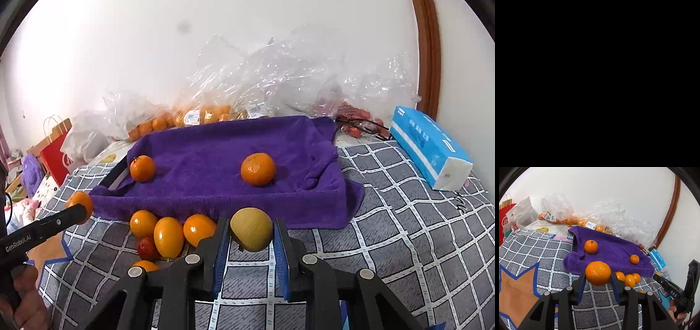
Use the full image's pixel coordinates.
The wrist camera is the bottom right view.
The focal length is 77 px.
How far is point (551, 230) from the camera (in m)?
0.267
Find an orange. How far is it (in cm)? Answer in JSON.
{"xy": [598, 273], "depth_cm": 10.4}
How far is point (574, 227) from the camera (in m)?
0.270
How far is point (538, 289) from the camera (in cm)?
9.8
